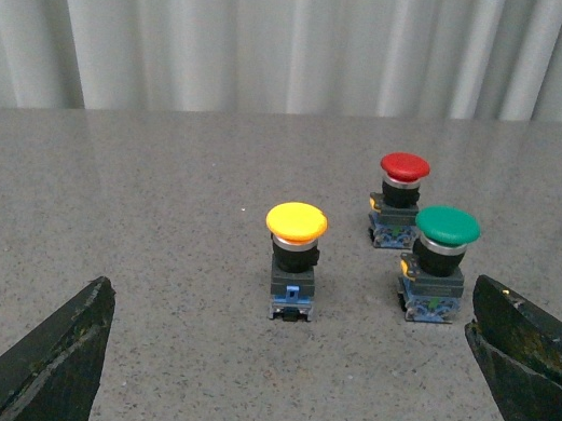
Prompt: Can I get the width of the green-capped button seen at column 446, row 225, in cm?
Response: 4

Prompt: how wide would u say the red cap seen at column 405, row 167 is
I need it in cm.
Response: 4

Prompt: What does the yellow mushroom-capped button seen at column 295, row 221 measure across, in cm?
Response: 4

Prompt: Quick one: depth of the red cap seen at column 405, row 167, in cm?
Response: 34

